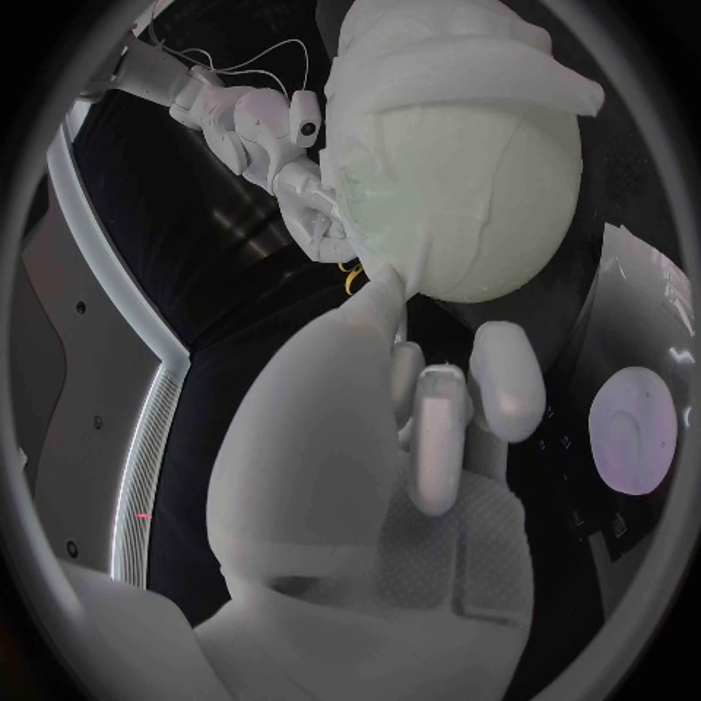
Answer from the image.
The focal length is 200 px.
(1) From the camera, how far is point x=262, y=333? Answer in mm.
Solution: 1013 mm
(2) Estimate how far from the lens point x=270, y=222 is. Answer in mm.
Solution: 899 mm
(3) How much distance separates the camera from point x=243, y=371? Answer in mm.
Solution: 919 mm
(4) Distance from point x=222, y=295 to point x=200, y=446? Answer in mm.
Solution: 724 mm
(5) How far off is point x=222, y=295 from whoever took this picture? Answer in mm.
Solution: 1077 mm
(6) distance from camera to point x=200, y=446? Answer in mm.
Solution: 768 mm
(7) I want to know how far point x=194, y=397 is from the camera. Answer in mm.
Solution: 981 mm
